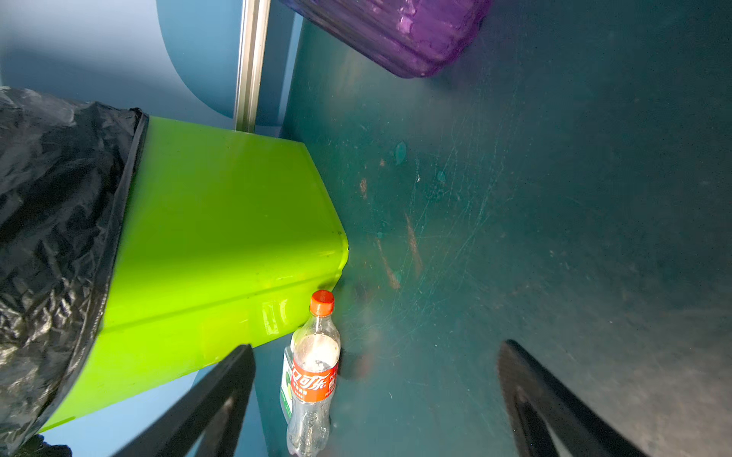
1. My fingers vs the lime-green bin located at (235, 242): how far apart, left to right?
Best guess: 0.131m left.
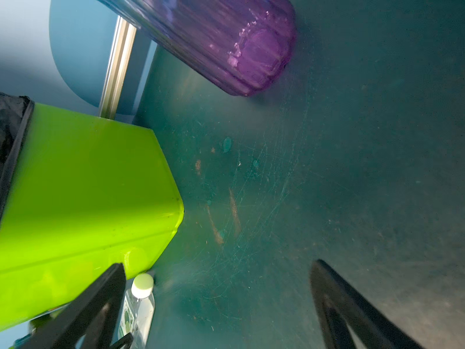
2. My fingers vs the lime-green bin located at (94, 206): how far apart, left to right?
Best guess: 0.147m left.
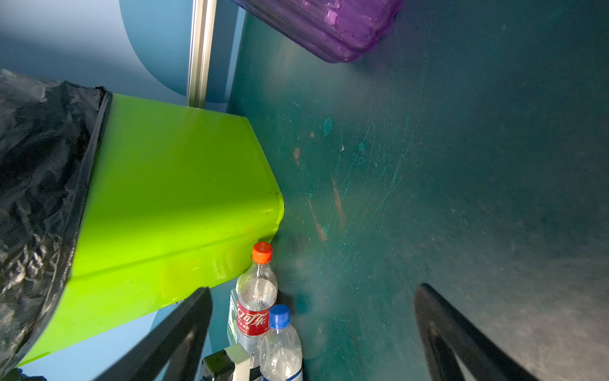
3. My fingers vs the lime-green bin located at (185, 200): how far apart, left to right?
Best guess: 0.140m left.
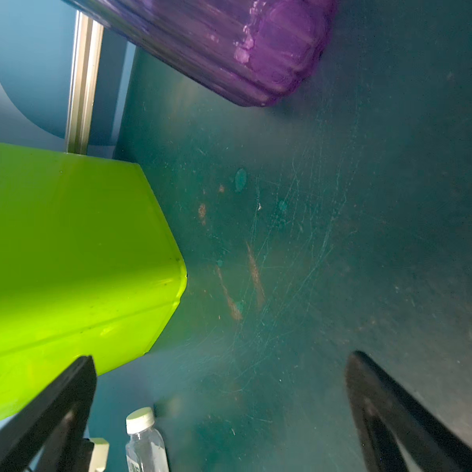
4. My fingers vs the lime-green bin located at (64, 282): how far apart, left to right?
Best guess: 0.135m left.
